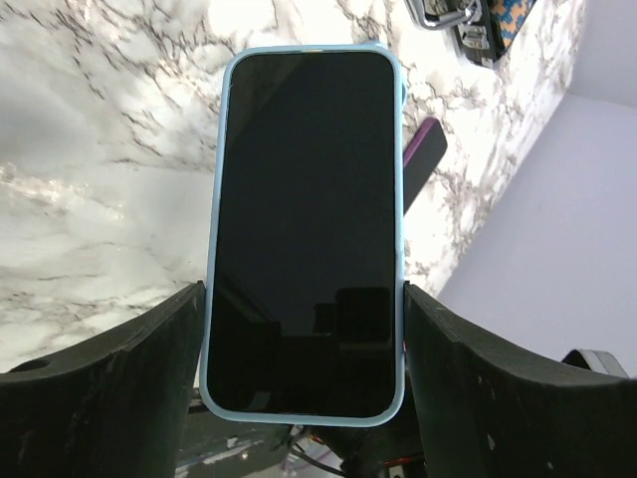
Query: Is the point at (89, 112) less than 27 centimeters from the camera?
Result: yes
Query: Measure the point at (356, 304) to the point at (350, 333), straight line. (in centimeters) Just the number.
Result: 1.0
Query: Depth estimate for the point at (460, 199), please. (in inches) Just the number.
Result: 24.1
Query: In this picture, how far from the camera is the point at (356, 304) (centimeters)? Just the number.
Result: 14.0
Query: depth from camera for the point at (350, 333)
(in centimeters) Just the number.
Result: 13.9
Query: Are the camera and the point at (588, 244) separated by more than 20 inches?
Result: yes
